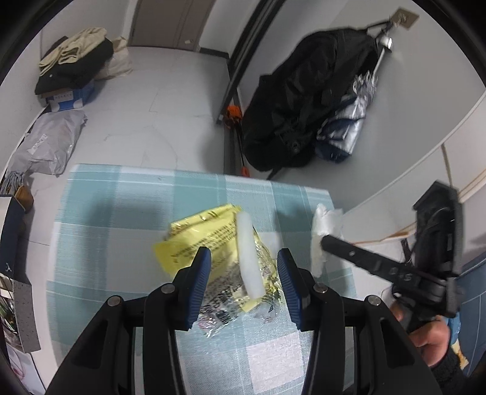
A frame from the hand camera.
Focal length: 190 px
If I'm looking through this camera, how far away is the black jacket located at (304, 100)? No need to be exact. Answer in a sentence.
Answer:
Measured from the camera, the black jacket located at (304, 100) is 32cm away.
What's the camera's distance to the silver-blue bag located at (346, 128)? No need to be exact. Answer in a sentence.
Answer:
In this image, the depth of the silver-blue bag located at (346, 128) is roughly 30cm.
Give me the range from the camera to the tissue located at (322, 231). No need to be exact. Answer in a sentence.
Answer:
The estimated depth of the tissue located at (322, 231) from the camera is 19cm.
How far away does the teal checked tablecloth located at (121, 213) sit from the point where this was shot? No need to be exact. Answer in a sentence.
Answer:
The distance between the lens and the teal checked tablecloth located at (121, 213) is 18cm.
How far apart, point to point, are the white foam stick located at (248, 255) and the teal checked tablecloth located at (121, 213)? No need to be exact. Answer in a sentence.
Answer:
The distance of the white foam stick located at (248, 255) from the teal checked tablecloth located at (121, 213) is about 15cm.
